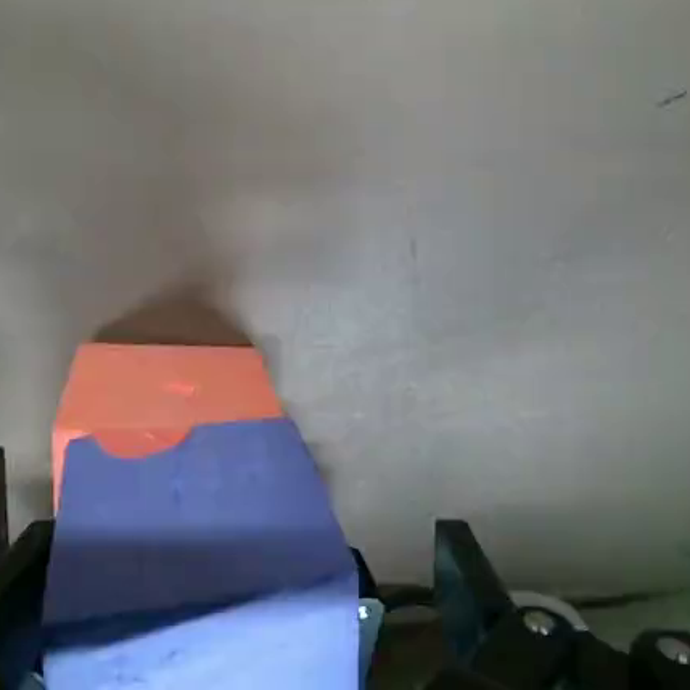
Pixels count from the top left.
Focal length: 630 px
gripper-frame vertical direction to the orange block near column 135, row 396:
up
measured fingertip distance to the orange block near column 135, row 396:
4.9 centimetres
